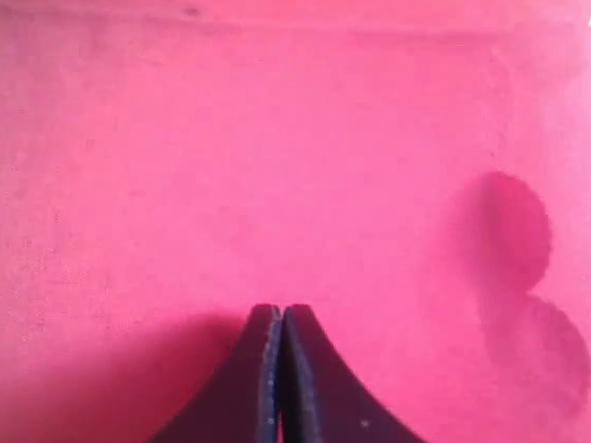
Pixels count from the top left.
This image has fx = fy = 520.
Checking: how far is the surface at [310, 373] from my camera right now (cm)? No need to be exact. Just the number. 9
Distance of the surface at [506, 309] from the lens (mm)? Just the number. 144
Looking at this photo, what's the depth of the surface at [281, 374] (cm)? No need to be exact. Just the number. 10
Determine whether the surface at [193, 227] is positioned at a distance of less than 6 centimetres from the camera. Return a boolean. false
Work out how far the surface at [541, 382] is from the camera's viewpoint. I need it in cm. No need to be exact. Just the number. 14
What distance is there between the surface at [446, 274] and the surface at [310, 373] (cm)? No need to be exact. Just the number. 7
